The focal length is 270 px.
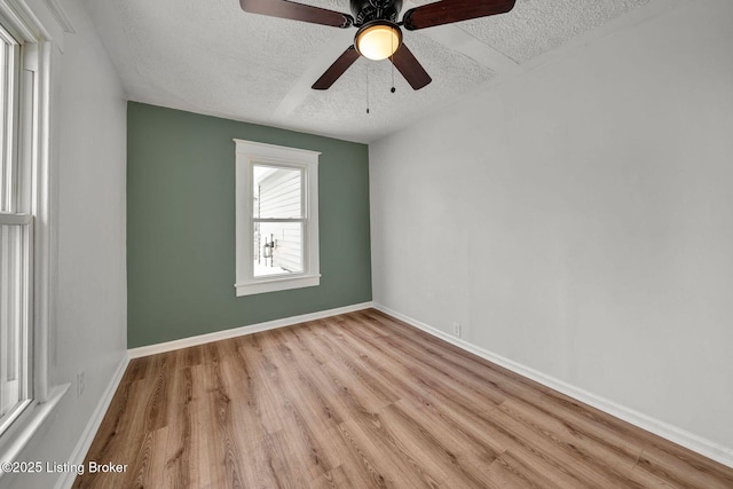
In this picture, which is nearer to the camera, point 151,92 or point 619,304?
point 619,304

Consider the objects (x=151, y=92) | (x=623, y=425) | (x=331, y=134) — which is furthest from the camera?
(x=331, y=134)

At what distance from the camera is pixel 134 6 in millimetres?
1587

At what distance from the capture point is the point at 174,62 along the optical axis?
6.98ft

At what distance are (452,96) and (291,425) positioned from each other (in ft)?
10.4

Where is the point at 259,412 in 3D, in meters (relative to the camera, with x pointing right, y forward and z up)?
(-0.77, 1.91, -1.20)

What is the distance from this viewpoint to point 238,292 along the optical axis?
10.8ft

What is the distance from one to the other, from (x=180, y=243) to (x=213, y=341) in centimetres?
119

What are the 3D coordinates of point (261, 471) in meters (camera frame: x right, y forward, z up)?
(-0.57, 1.45, -1.23)

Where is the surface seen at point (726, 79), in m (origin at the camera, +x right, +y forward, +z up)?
(1.95, 1.44, 0.89)

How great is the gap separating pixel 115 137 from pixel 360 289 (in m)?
3.27

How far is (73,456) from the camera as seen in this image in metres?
1.43

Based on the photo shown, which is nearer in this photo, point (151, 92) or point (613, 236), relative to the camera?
point (613, 236)

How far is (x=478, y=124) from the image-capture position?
105 inches

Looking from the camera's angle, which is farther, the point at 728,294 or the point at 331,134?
the point at 331,134

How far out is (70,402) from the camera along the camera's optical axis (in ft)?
4.66

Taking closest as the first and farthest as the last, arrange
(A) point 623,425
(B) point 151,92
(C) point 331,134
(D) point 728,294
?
1. (D) point 728,294
2. (A) point 623,425
3. (B) point 151,92
4. (C) point 331,134

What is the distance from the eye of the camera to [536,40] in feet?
6.16

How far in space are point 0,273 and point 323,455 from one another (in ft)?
5.61

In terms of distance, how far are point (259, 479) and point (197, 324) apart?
216cm

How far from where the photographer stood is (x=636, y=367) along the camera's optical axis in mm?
1773

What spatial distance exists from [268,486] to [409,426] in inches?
34.8

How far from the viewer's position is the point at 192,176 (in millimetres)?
3029
